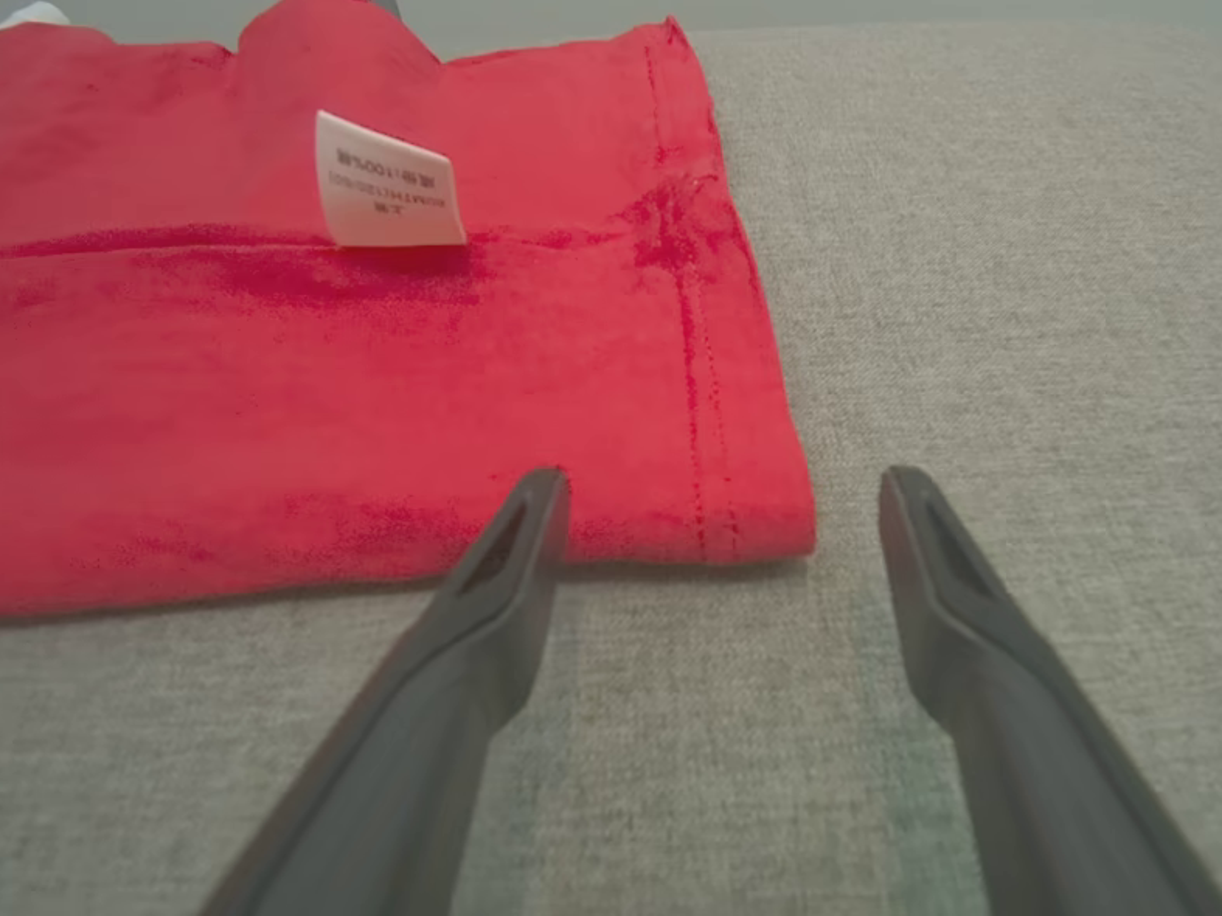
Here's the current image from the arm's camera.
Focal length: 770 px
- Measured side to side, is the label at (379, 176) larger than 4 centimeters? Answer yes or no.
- no
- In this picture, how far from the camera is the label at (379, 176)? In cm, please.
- I'd say 14.3 centimeters.
